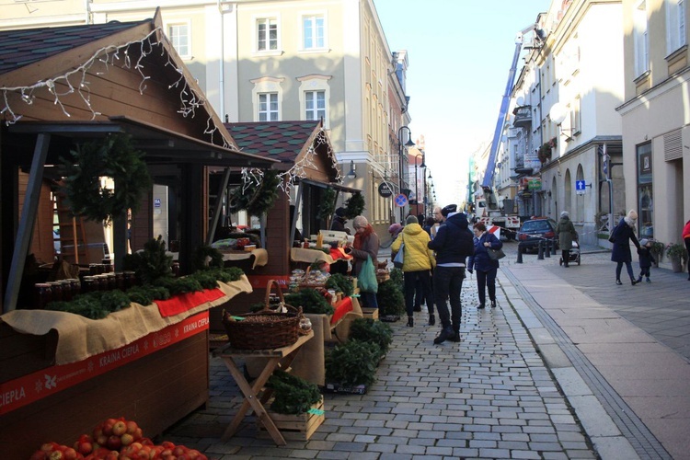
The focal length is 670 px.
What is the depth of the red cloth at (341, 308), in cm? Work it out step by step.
Endpoints: (330, 322), (352, 304)
True span ~ 33.8 cm
Apparent span = sqrt((352 - 330)**2 + (322 - 304)**2) = 28 px
Distance = focal length * true span / apparent span = 670 * 33.8 / 28 = 808.8 cm
